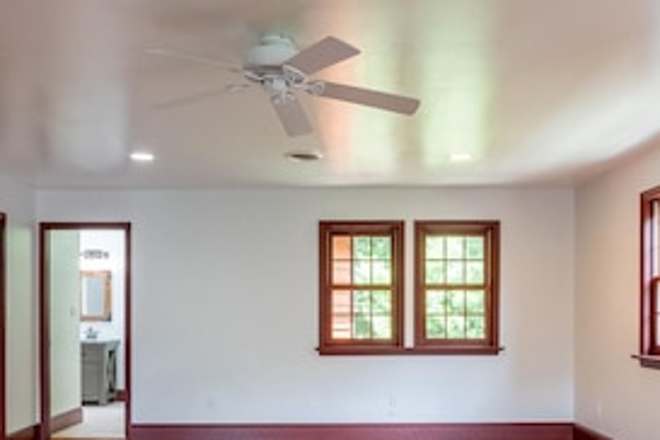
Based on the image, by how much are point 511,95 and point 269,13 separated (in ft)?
5.49

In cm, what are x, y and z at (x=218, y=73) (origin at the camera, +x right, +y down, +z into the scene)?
(-55, -70, 389)

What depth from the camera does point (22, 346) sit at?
22.8 ft

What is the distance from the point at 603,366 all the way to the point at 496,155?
2166 millimetres

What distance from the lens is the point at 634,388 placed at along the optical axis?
585 cm

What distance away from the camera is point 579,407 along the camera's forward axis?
23.1 ft

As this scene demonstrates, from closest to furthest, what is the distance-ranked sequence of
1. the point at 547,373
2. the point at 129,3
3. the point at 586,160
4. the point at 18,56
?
the point at 129,3
the point at 18,56
the point at 586,160
the point at 547,373

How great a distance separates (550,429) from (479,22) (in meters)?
5.01

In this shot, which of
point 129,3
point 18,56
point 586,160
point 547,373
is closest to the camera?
point 129,3

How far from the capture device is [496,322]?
23.8ft

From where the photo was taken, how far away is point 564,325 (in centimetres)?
728

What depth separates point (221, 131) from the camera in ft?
16.5

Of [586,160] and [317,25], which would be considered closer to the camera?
[317,25]

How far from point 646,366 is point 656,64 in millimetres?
2720

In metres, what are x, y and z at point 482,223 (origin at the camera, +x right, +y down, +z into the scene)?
(1.45, 0.06, 7.38)

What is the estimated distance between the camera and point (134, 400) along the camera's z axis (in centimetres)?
704

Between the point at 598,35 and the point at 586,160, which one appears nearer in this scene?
the point at 598,35

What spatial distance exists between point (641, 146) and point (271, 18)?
3442 millimetres

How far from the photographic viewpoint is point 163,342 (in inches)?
283

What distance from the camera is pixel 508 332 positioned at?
7.25 m

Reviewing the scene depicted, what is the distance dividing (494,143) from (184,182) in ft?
9.39

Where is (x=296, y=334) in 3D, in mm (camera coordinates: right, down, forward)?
(-325, 1113, 7216)

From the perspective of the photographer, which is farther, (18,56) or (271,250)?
(271,250)
